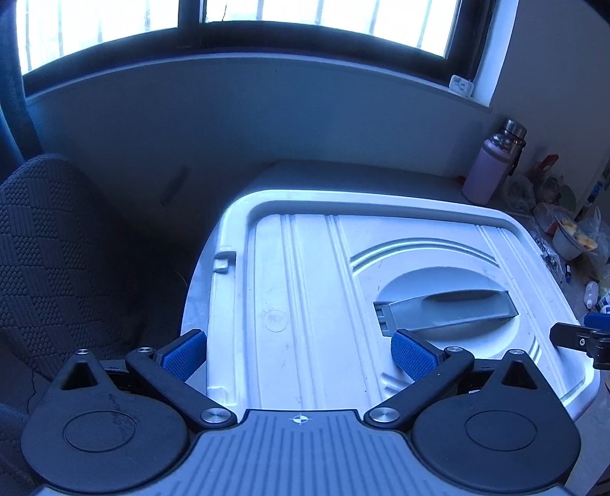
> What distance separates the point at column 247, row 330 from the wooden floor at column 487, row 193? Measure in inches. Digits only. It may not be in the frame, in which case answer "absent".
absent
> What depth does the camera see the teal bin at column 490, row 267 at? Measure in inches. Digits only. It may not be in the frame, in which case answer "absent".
absent
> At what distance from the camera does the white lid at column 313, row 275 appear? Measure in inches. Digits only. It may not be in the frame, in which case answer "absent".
7.0
